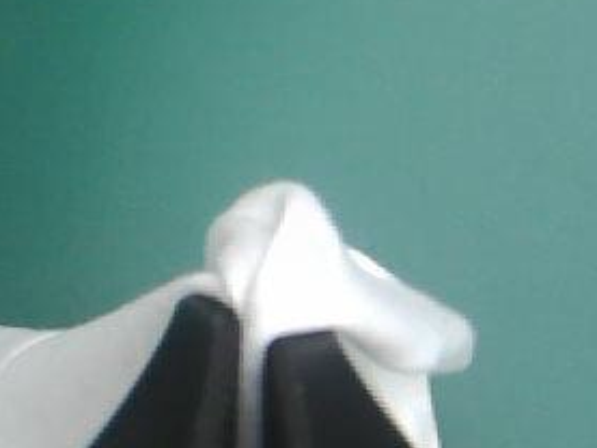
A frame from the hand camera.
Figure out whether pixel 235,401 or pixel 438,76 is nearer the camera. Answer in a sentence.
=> Pixel 235,401 is nearer.
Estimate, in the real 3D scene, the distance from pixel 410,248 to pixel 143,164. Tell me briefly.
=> Just about 0.089 m.
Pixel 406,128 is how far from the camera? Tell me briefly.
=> 0.343 m or so.
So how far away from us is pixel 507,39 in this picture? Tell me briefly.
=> 0.349 m from the camera.
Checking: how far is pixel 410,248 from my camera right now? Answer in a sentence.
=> The camera is 0.333 m from pixel 410,248.
